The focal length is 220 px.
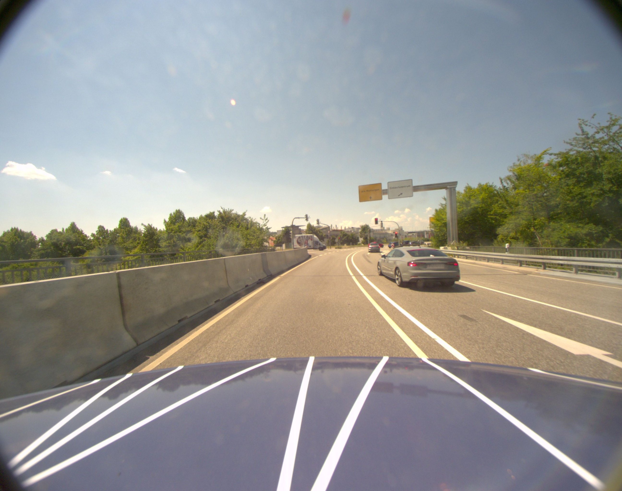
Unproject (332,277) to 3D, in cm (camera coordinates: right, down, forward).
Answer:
(93, 139, 1014)

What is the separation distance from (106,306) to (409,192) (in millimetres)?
26792

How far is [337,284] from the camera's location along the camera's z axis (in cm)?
855

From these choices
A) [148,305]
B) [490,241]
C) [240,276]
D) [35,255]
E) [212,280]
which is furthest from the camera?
[35,255]

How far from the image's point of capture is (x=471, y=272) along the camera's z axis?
5.64 meters

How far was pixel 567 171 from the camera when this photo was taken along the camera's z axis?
14.8 m

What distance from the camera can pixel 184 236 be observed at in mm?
33888

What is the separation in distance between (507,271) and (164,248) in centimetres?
3812

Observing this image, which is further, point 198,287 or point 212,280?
point 212,280

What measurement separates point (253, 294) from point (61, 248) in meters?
50.2

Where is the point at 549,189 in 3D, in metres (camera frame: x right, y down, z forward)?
(17.44, -4.33, 16.03)

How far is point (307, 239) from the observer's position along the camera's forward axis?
1745 inches

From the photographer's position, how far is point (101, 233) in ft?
150

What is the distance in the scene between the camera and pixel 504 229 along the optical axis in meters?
23.8

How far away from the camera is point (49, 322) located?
7.86ft

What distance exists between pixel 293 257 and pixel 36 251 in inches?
2276

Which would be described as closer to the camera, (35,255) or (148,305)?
(148,305)

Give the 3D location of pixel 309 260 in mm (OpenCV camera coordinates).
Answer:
(-282, 1216, 21297)

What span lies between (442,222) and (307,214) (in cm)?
2204

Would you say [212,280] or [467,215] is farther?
[467,215]

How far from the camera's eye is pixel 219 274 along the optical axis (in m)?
6.42

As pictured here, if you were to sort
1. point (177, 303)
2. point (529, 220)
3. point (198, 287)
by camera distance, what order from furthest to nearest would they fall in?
point (529, 220) > point (198, 287) > point (177, 303)

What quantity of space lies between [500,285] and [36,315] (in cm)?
1108
